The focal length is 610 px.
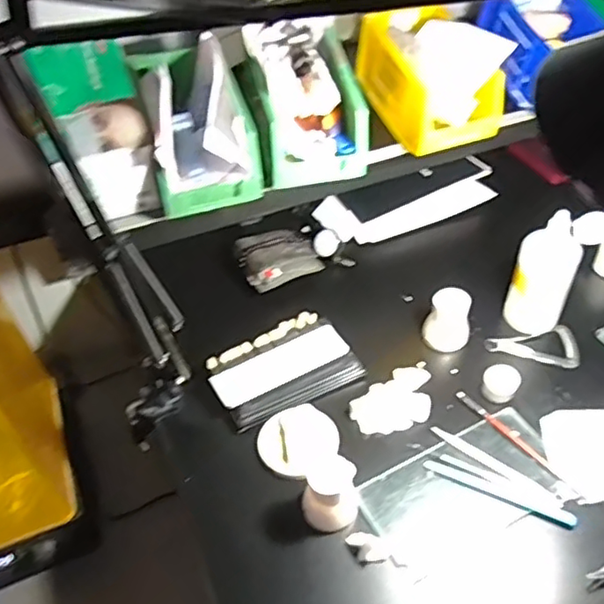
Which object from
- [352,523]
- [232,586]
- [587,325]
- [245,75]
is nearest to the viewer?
[232,586]

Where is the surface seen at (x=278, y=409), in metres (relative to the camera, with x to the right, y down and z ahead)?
(-0.025, 0.117, 0.659)

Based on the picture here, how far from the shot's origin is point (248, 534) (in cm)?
56.8

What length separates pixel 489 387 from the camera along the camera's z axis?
65.9cm

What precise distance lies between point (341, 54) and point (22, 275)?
1.588ft

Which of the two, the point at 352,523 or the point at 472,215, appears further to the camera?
the point at 472,215

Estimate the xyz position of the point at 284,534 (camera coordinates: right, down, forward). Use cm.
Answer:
(-1.6, 22.0, 57.3)

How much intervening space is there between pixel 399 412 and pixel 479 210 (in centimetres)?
39.2

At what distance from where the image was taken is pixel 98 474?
85.0 cm

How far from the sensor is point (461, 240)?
904 millimetres

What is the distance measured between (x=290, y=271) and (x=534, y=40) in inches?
15.73

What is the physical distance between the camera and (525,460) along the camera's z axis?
0.612 metres

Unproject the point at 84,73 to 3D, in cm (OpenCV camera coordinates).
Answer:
(-21.7, -22.8, 60.6)

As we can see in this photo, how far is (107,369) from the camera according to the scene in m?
1.014

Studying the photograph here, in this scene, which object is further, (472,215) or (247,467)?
(472,215)

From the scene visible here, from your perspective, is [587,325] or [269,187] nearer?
[269,187]

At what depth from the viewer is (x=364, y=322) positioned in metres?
0.844

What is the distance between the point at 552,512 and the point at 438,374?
19.0 centimetres

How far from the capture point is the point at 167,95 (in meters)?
0.609

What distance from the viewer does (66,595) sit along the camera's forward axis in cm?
74.2

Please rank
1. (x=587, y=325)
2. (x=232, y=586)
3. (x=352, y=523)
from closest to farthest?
(x=232, y=586) < (x=352, y=523) < (x=587, y=325)

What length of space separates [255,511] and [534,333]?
0.399 metres

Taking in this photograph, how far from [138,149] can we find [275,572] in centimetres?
40.8
